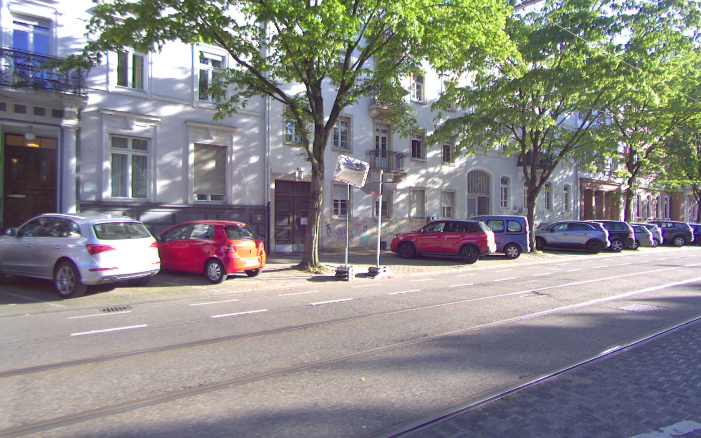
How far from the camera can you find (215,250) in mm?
10124

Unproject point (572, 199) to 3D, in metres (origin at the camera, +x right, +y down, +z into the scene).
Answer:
(17.36, -1.47, 32.82)

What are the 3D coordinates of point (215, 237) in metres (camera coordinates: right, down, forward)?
(-3.42, 0.45, 10.24)

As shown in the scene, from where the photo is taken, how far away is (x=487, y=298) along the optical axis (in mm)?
8193

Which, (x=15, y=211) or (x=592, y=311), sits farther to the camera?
(x=15, y=211)

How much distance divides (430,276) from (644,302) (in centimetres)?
524

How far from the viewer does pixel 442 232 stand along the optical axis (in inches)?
637

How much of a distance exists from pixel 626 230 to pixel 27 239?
26.3 m

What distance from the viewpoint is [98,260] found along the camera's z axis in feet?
26.4

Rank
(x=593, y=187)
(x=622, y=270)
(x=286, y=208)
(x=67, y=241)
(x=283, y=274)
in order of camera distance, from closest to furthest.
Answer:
(x=67, y=241)
(x=283, y=274)
(x=622, y=270)
(x=286, y=208)
(x=593, y=187)

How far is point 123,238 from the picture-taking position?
28.3 ft

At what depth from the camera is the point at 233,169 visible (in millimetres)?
16305

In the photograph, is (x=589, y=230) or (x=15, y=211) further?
(x=589, y=230)

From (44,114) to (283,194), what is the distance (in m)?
8.87

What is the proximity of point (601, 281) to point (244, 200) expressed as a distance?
12384 mm

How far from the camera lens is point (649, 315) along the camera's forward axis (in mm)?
6825

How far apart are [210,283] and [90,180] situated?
669 centimetres

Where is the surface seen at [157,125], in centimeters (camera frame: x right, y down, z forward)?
(-698, -324, 1454)

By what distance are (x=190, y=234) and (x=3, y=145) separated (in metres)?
8.56

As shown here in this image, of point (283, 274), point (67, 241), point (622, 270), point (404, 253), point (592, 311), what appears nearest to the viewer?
point (592, 311)

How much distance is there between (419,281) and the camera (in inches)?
431

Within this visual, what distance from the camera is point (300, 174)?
17841 mm

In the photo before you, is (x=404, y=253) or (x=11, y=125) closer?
(x=11, y=125)
